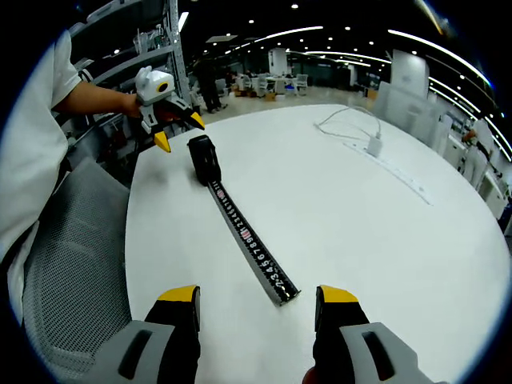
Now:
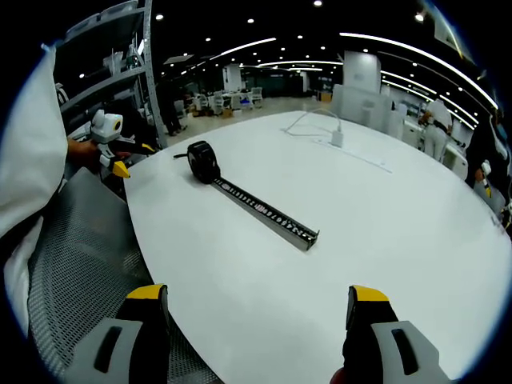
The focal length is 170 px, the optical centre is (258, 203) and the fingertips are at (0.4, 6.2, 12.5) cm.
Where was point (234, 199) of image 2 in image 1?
[224, 213]
